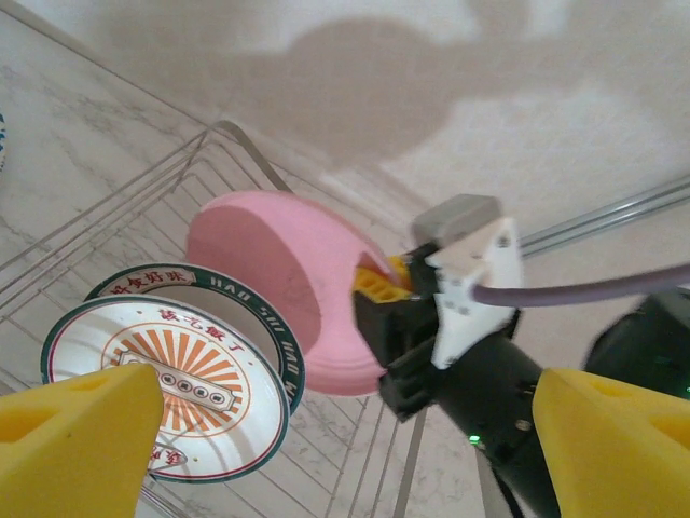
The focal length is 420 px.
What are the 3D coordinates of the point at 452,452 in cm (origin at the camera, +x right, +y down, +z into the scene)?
(18.4, 33.1, 71.1)

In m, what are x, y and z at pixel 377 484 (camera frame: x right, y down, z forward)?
(0.046, 0.303, 0.561)

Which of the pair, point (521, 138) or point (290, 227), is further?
point (521, 138)

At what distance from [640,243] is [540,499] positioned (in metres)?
0.701

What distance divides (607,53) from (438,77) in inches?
7.38

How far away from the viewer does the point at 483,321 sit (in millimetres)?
222

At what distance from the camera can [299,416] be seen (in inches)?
19.83

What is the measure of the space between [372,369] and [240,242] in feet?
0.480

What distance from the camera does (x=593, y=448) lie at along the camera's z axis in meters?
0.073

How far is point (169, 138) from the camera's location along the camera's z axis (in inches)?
20.06

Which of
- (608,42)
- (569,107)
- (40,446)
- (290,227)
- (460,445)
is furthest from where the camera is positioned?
(460,445)

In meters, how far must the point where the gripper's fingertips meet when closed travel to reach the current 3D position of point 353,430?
0.505

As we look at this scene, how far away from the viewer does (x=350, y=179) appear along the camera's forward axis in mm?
672

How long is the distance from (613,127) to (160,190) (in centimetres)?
59.7

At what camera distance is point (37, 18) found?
1.389 feet

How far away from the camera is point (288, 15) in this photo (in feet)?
1.394

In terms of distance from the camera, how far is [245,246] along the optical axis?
317mm

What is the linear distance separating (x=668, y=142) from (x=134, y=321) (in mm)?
723

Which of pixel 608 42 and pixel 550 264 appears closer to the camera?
pixel 608 42

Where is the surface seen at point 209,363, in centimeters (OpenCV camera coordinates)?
(-9.4, 7.5, 29.6)

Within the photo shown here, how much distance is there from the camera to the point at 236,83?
0.499m

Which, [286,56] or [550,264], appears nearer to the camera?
[286,56]

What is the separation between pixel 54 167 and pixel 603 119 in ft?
2.140

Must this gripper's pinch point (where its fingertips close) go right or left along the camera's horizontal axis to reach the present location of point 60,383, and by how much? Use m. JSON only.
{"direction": "left", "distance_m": 0.055}

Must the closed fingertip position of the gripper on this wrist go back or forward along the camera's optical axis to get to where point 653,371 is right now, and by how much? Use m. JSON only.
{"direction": "forward", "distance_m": 0.057}

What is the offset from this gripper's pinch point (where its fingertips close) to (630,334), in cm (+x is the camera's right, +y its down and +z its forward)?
(11.0, 0.0, 6.6)

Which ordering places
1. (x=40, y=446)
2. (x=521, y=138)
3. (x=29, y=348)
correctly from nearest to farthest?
(x=40, y=446) → (x=29, y=348) → (x=521, y=138)
